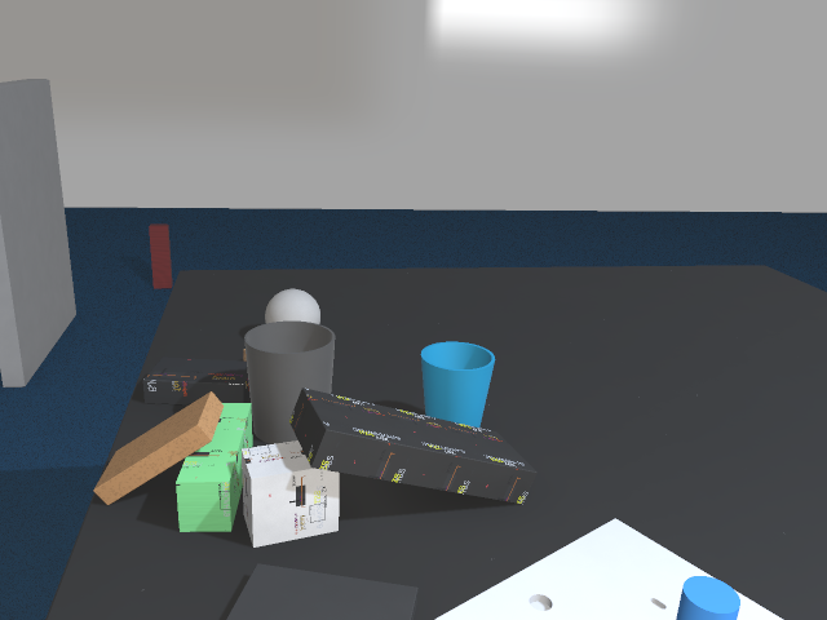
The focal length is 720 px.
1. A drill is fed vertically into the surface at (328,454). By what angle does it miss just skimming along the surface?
about 0°
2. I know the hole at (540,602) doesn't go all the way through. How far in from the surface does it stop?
about 0.5 centimetres
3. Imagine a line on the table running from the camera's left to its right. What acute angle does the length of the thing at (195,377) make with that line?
about 1°
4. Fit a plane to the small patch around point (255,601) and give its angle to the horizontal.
about 0°
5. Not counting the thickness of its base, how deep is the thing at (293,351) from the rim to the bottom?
about 9.0 centimetres
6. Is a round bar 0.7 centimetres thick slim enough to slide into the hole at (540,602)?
yes
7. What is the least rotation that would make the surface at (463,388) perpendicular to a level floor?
about 7°
